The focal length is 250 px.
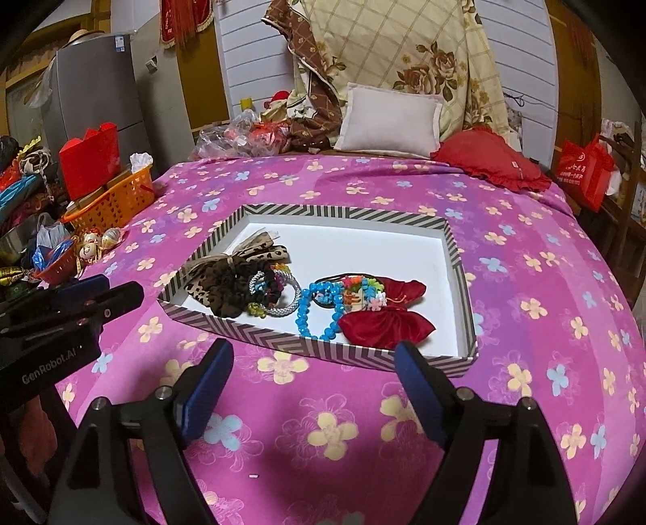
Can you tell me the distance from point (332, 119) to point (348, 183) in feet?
1.82

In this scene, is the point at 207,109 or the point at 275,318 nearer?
the point at 275,318

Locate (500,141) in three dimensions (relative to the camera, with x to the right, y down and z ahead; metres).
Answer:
(0.650, -0.466, 0.568)

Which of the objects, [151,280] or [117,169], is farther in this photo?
[117,169]

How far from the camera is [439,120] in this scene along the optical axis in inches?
30.45

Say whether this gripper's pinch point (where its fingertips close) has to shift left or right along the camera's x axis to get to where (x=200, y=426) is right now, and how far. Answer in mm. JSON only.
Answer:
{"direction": "left", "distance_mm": 41}

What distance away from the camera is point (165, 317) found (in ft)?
0.90

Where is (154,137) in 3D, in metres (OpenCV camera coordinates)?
(-1.192, -1.043, 1.365)

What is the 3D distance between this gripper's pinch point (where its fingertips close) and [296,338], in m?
0.07

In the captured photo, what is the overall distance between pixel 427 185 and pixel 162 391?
58.6cm

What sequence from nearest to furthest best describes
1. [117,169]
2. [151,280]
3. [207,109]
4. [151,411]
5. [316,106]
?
[151,411] → [151,280] → [117,169] → [316,106] → [207,109]

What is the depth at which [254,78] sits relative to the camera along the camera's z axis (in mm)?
973

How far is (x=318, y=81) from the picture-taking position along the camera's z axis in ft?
2.60

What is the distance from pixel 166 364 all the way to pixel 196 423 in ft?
0.65

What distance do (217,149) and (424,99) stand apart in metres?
0.90

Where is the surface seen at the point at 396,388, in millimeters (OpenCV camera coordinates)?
(72, 95, 185)

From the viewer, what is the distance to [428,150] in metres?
0.74

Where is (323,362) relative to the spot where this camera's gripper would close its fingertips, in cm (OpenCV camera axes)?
(0.9, 4.2, 8.5)

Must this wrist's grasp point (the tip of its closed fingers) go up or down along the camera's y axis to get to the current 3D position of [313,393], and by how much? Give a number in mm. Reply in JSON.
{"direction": "down", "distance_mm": 62}

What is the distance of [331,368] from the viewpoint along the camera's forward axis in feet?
0.69

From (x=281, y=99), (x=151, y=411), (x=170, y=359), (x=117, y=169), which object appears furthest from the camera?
(x=281, y=99)

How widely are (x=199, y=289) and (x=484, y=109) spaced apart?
1.12 meters

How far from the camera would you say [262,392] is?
19.6 cm

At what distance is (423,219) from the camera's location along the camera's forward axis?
12.66 inches

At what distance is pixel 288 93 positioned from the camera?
0.97 meters

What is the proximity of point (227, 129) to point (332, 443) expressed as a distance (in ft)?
3.97
